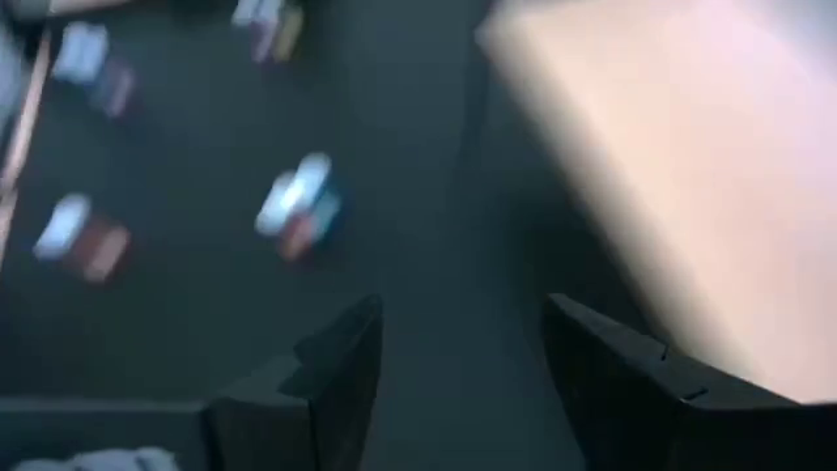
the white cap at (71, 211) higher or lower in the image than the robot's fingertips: higher
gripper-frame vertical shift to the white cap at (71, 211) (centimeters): down by 5
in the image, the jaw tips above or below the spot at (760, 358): above
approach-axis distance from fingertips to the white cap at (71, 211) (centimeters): 24
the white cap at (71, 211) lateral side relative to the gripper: left
